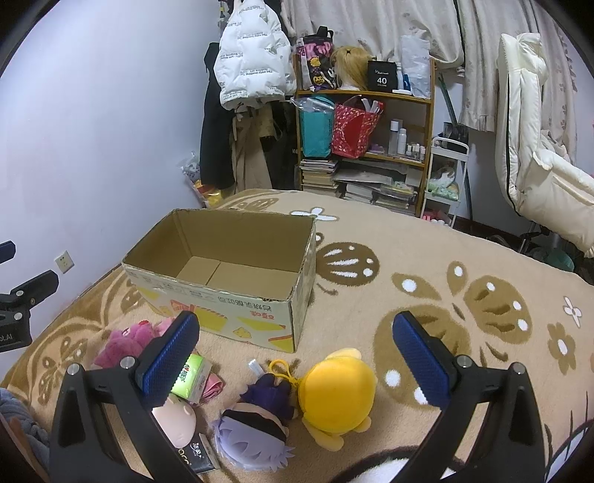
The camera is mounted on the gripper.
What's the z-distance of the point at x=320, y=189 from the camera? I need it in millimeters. 1253
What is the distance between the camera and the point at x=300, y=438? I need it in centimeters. 18.0
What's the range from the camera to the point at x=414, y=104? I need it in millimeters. 966
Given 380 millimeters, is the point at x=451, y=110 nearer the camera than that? nope
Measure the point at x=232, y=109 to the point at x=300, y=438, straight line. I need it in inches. 49.2
